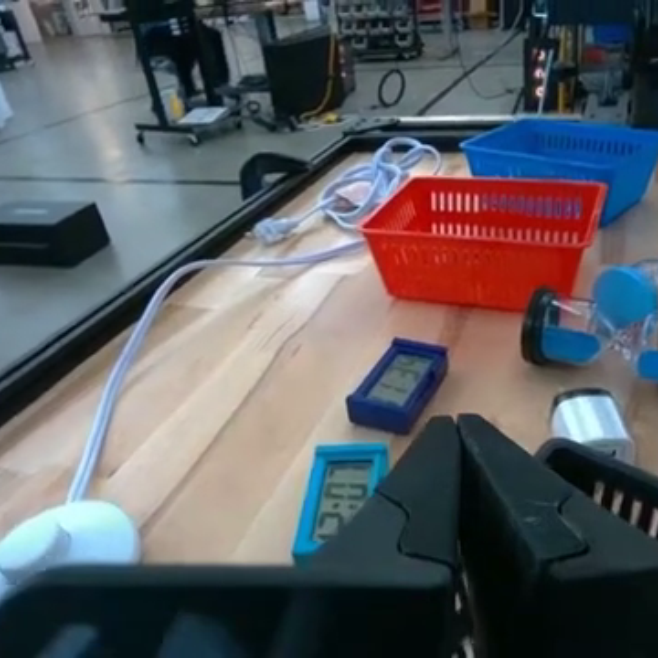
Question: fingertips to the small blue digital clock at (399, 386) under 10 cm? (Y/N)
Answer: N.

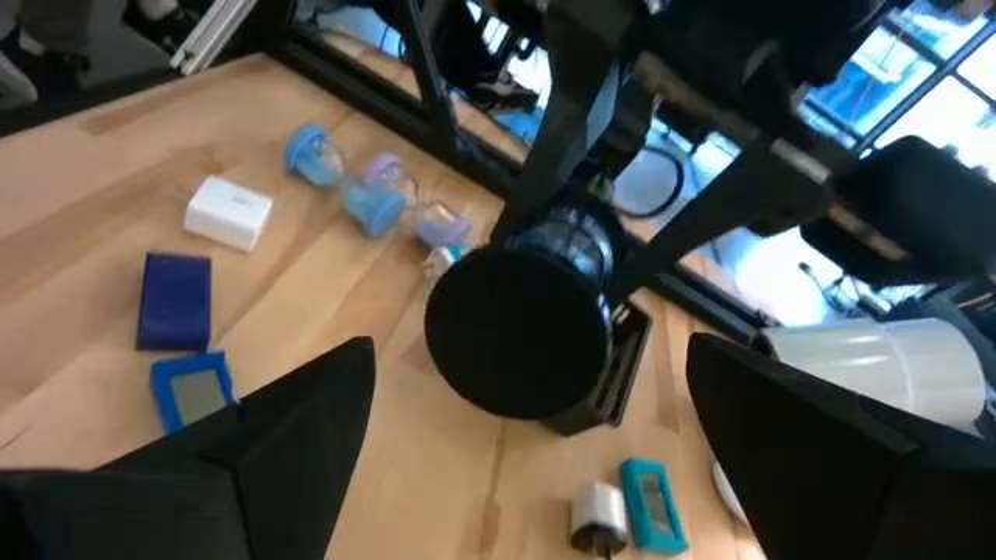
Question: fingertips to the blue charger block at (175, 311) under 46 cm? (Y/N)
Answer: Y.

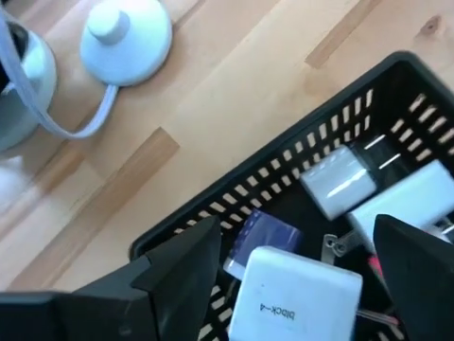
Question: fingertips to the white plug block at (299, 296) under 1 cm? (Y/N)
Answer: N.

